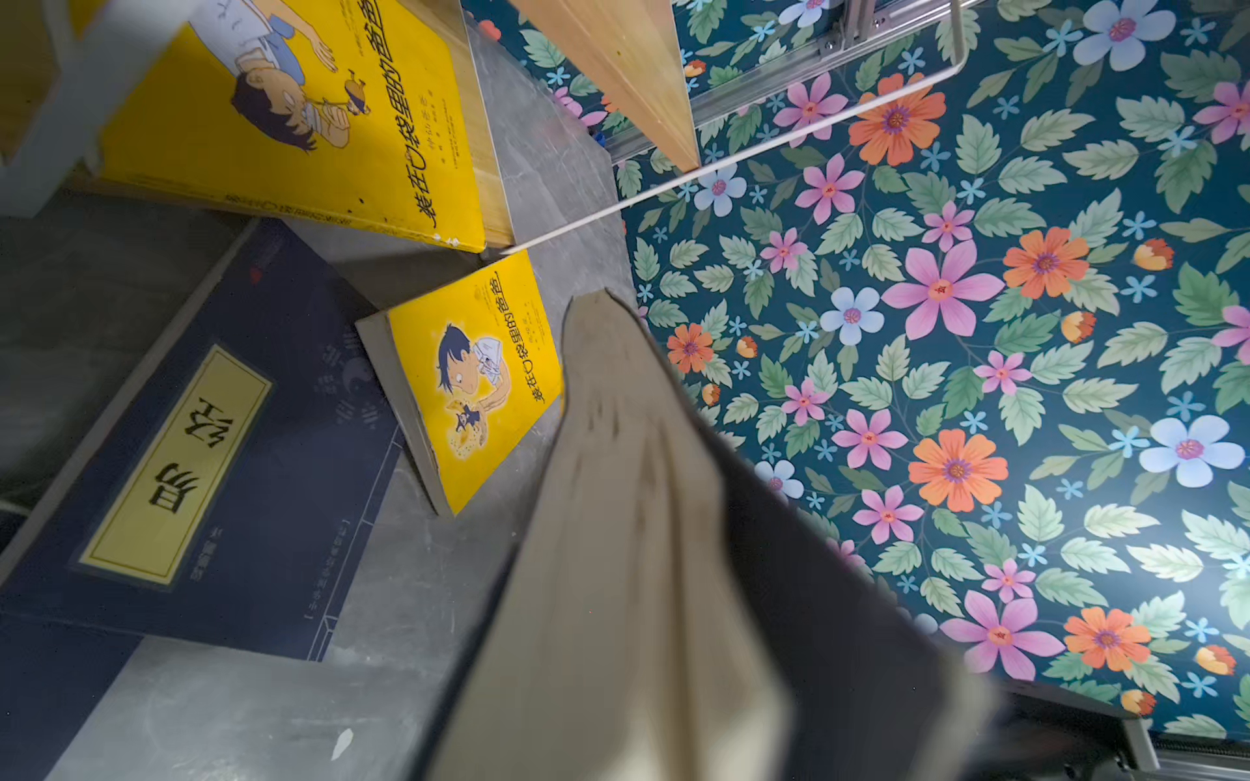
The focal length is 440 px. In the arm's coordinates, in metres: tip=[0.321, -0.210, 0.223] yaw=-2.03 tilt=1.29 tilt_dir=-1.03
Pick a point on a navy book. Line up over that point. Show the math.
Navy book: pixel (202, 459)
Going straight down, the gripper lands at: (176, 644)
Gap right in the picture ≈ -0.015 m (measured parallel to the ground, though from here the point appears right of the landing spot)
Gap up in the picture ≈ 0.066 m
Picture right, in the arm's axes = (cos(yaw), sin(yaw)) = (cos(-2.03), sin(-2.03)) = (-0.443, -0.896)
Picture up, in the arm's axes = (-sin(yaw), cos(yaw)) = (0.896, -0.443)
Move = gap right * picture right + gap up * picture up = -0.015 * (-0.443, -0.896) + 0.066 * (0.896, -0.443) = (0.066, -0.016) m
Goal = tip + move = (0.321, -0.210) + (0.066, -0.016) = (0.387, -0.226) m
Length of the move = sqrt(0.066^2 + (-0.016)^2) = 0.068 m
Lined up before moving (within 0.02 m)? 0.068 >= 0.02, so no
